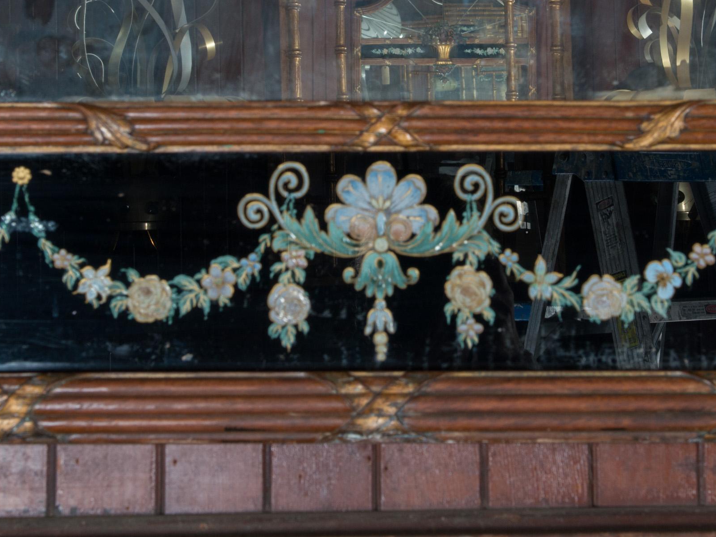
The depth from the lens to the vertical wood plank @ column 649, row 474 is 45.9 inches.
